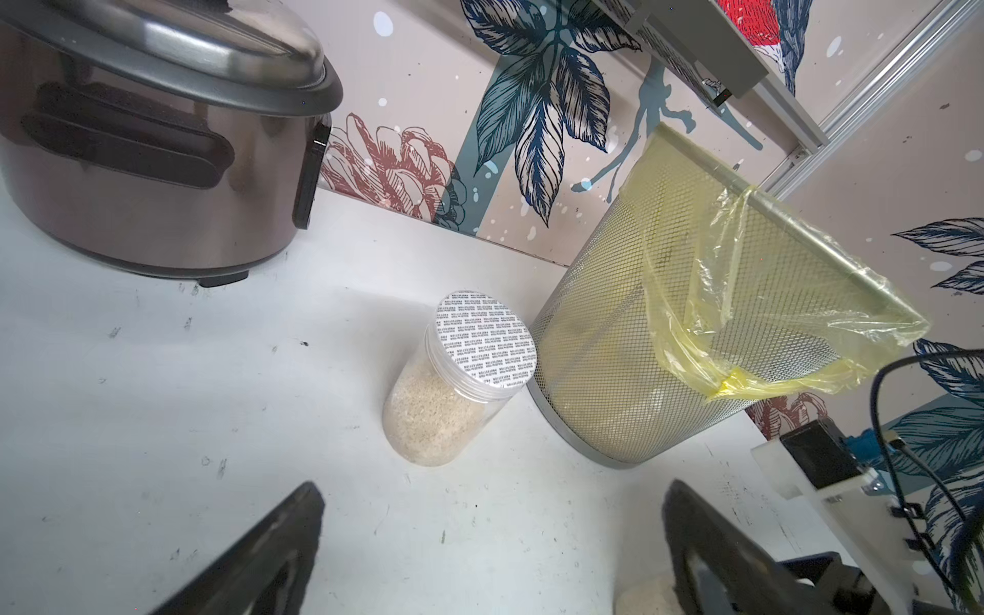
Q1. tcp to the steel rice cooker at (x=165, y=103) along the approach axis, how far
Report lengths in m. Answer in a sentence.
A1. The approach-axis offset between the TCP and the steel rice cooker at (x=165, y=103) is 0.157 m.

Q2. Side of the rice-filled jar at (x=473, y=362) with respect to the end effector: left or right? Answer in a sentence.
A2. To bring the tool in line with the rice-filled jar at (x=473, y=362), nudge it left.

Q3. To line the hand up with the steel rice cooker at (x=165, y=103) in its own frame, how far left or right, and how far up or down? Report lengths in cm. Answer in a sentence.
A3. To center the steel rice cooker at (x=165, y=103) on the tool axis, the gripper moves 18.2 cm left and 9.3 cm up.

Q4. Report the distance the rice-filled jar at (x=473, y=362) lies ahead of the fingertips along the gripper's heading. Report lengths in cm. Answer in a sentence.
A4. The fingertips would come level with the rice-filled jar at (x=473, y=362) after a forward move of 12.2 cm.

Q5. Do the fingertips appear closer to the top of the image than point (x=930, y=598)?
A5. Yes.

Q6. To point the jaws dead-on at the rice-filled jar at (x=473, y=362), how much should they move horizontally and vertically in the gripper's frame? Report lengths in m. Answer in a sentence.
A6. To center the rice-filled jar at (x=473, y=362) on the tool axis, the gripper moves 0.011 m left and 0.047 m down.

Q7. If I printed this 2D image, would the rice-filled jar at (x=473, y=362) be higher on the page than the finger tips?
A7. Yes.

